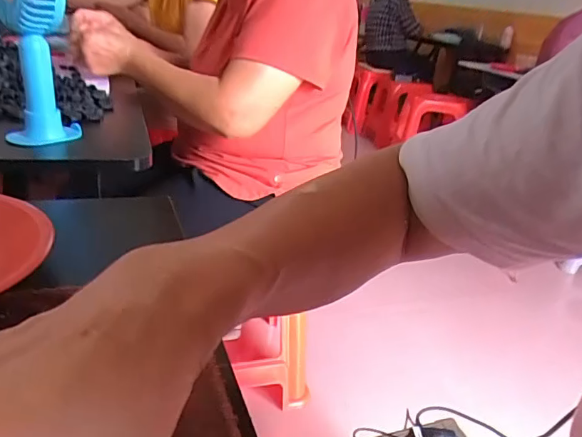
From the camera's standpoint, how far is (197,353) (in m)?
0.17

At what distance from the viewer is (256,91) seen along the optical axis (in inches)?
32.08

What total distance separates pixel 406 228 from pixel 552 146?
10.7 centimetres

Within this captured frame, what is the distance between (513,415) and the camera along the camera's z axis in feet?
3.89

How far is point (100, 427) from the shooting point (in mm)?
135

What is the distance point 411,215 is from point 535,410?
3.629ft

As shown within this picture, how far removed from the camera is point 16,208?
1.176 feet

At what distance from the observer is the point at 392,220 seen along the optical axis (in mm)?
314

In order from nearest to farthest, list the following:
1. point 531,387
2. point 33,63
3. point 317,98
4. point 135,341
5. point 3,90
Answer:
point 135,341 → point 33,63 → point 3,90 → point 317,98 → point 531,387

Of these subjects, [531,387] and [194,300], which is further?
[531,387]

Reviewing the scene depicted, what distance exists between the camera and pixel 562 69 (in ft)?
0.83

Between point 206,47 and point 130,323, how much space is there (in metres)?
0.95

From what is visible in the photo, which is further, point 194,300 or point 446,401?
point 446,401

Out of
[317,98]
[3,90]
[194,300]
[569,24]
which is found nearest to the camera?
[194,300]

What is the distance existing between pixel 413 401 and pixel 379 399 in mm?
88

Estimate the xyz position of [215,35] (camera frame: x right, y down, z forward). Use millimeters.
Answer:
(-151, -363, 968)

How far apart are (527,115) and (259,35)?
63.5cm

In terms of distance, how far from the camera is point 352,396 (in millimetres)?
1198

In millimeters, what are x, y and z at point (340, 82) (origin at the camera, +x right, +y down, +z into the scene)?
(95, -261, 937)

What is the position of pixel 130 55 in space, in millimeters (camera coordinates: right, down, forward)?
(-292, -295, 882)

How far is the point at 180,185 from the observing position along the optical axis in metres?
0.87

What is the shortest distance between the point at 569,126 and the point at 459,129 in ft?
0.22

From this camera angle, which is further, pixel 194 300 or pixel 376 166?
pixel 376 166
